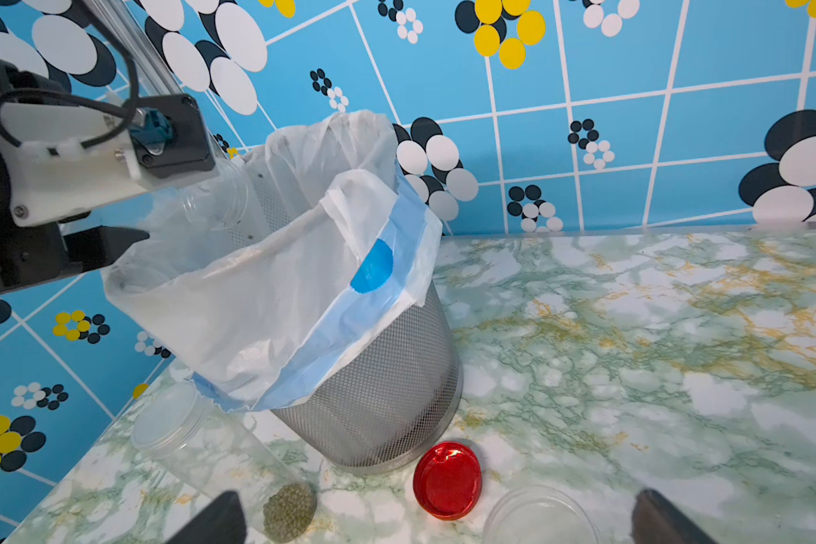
Query: For the jar at (188, 433) to come late in a sideways sweep across the picture, which side should the sweep start on, left or right?
Result: right
Query: If you walked around to the far side and faced the camera, would the red lid at (447, 476) be on your right or left relative to the jar at (188, 433)?
Result: left
